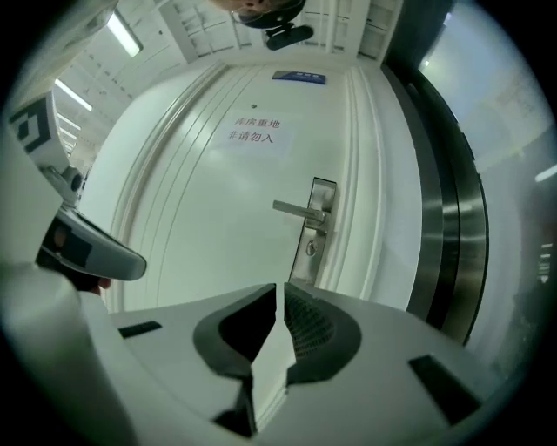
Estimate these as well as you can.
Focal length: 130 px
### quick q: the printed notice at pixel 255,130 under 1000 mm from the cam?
yes

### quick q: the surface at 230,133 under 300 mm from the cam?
no

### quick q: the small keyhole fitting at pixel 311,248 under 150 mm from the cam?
no

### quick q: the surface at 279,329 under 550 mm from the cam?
yes

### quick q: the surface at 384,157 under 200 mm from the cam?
no

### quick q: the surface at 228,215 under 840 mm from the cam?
yes

